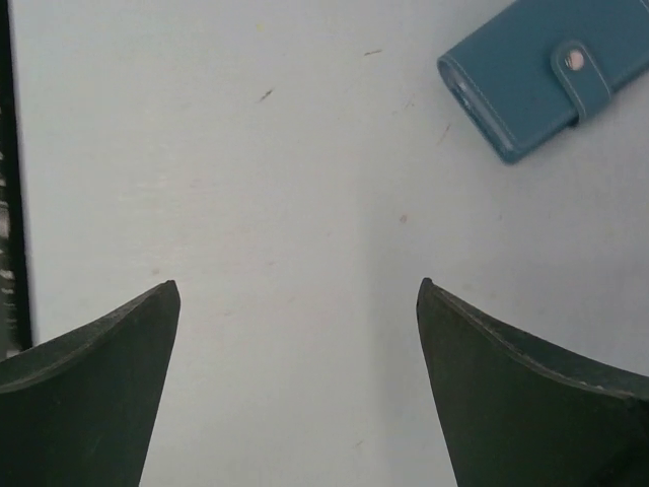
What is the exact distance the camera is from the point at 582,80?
0.804 ft

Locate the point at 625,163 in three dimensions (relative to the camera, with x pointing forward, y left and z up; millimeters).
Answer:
(269, -180, 48)

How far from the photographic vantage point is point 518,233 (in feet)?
0.890

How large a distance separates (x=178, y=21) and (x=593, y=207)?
0.283m

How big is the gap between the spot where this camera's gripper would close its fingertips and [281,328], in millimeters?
133

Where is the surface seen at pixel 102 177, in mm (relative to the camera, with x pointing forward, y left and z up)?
(279, 146, 44)

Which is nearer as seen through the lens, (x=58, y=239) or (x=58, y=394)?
(x=58, y=394)

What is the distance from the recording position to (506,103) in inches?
9.79

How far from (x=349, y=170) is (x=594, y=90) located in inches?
5.57

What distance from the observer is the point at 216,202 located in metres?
0.276

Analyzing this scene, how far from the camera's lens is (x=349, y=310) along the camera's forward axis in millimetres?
275

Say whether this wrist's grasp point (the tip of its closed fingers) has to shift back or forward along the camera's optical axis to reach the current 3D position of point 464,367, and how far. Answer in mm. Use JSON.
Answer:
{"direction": "back", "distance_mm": 40}

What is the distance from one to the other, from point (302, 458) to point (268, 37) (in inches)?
10.55

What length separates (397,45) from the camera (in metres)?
0.272

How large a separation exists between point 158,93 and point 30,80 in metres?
0.090

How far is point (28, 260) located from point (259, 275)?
157mm

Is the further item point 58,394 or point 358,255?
point 358,255

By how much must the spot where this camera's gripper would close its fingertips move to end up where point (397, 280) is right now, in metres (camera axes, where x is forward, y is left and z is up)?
(0.124, -0.054, -0.006)

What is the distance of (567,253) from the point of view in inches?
10.66

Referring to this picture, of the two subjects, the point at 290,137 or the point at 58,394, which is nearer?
the point at 58,394

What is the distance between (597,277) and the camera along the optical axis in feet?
0.887

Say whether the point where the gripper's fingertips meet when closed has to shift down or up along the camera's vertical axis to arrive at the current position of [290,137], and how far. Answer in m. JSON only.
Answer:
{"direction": "up", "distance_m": 0.084}

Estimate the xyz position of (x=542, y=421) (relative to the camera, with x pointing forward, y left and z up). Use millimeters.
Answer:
(76, -37, -30)

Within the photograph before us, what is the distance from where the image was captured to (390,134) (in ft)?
0.895

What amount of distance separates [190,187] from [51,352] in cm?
20.4
